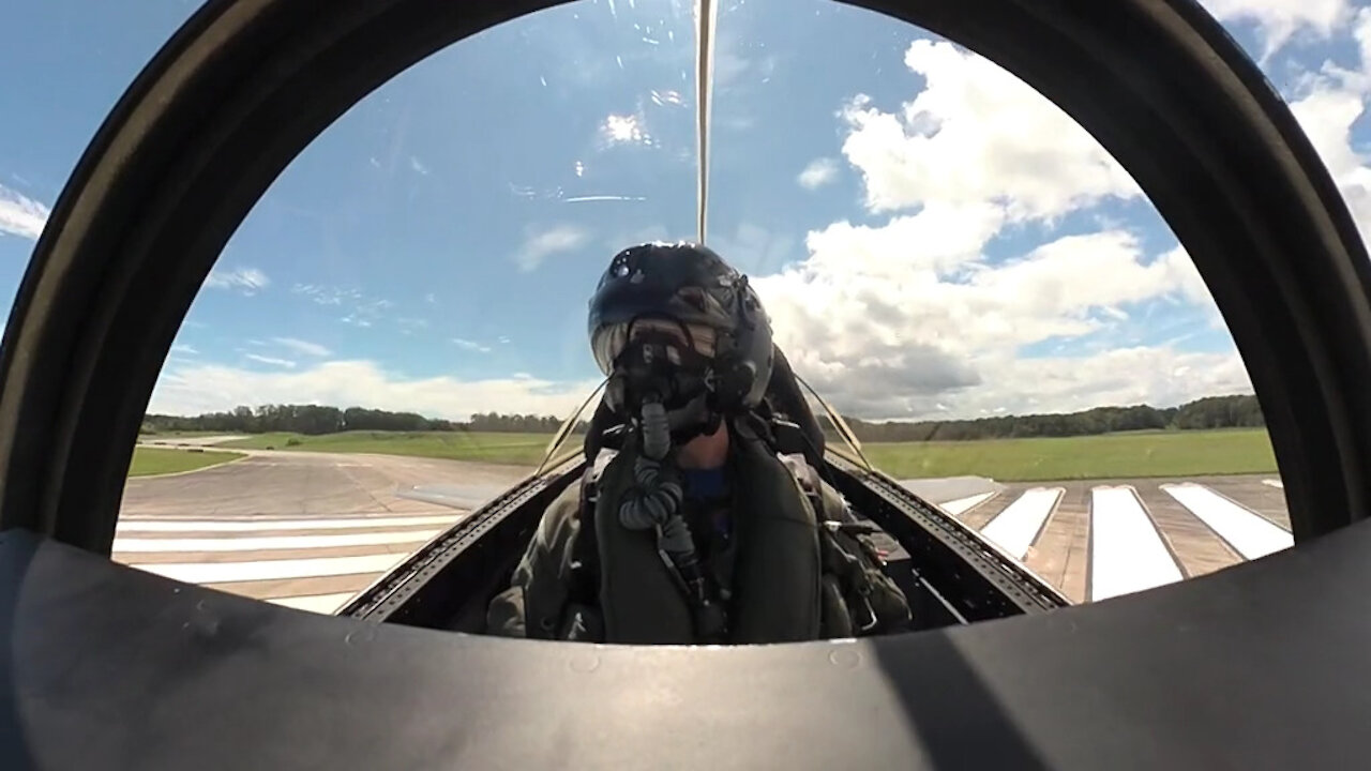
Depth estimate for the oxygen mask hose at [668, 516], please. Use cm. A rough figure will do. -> 137 centimetres.
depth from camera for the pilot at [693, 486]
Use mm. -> 1523 millimetres.
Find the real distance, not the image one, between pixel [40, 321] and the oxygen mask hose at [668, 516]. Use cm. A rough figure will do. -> 83 centimetres.
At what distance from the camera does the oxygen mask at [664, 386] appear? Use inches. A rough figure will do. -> 54 inches.
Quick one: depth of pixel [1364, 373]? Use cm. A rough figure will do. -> 97 centimetres.
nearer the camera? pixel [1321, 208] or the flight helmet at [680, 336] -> Pixel [1321, 208].
